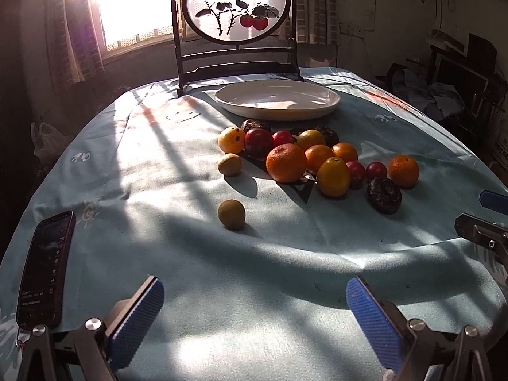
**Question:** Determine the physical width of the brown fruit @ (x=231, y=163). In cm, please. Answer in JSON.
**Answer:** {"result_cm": 2.8}

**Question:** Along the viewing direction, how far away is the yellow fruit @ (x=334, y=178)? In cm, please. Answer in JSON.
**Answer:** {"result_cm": 21.8}

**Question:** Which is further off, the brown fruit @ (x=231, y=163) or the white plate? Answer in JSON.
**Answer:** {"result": "white plate"}

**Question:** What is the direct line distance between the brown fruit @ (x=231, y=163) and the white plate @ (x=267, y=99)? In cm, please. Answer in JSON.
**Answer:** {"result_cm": 28.0}

